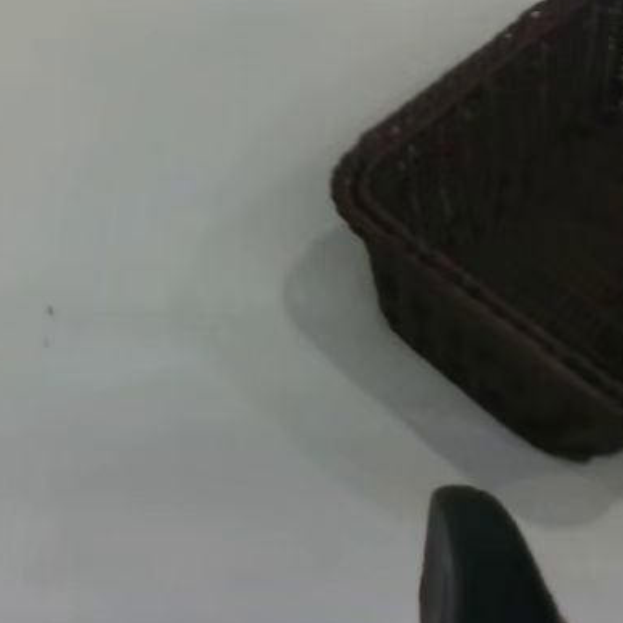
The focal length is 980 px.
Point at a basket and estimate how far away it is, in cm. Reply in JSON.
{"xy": [527, 205], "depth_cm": 55.2}
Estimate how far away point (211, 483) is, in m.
0.468
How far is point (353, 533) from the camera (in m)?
0.456
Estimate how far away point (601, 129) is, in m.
0.577
